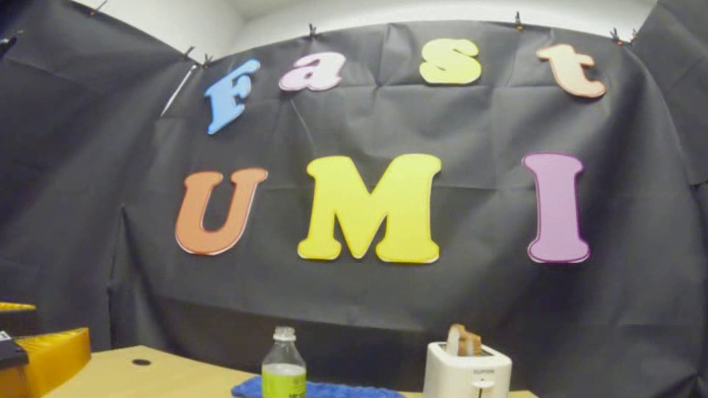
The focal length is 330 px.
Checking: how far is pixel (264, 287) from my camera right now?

about 819 mm

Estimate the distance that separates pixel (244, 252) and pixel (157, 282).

about 382 mm

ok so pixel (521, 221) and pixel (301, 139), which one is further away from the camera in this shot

pixel (301, 139)

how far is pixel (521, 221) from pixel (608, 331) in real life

about 367 mm

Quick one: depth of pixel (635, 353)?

about 458 mm

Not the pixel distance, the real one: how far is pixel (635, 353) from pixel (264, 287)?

about 971 mm

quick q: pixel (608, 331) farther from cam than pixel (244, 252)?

no

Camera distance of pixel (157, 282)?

about 933 mm

